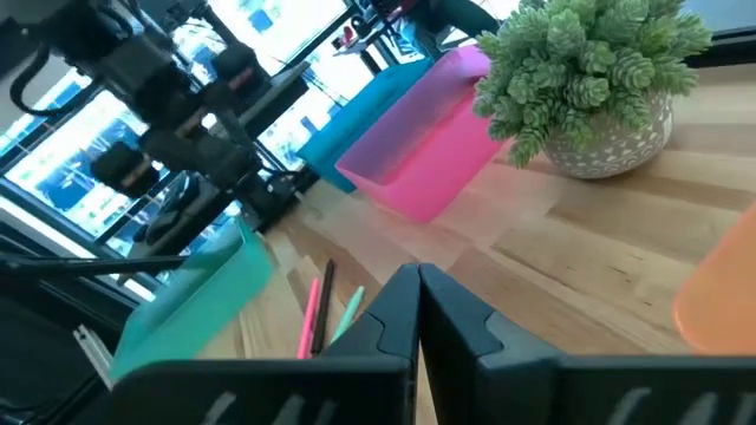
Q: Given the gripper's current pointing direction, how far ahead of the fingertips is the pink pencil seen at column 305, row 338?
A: 236 millimetres
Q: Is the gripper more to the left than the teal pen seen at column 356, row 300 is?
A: No
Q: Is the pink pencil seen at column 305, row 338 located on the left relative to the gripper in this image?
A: Yes
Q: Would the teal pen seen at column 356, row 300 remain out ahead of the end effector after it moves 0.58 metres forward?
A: No
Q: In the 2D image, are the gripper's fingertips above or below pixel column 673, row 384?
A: Above
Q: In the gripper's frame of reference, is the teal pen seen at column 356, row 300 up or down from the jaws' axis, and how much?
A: 167 millimetres down
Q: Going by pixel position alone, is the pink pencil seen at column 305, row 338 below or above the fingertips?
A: Below
